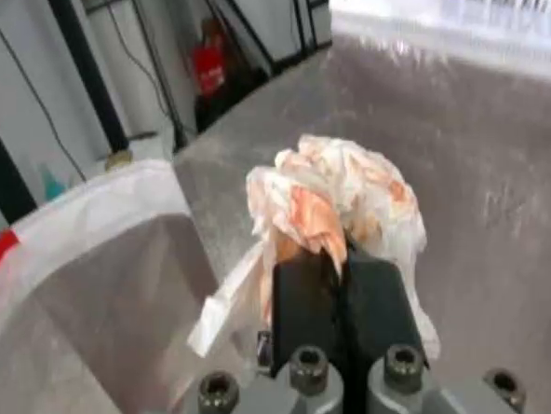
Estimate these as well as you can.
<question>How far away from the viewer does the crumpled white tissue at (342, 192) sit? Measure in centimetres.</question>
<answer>14.1 cm</answer>
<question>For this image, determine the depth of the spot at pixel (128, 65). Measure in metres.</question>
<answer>1.639 m</answer>
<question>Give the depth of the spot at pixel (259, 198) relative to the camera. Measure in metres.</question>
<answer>0.138 m</answer>
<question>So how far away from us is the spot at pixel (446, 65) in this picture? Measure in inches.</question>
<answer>7.7 in</answer>
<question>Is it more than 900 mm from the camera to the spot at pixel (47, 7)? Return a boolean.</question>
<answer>true</answer>
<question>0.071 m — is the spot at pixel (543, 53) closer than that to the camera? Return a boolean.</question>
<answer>false</answer>
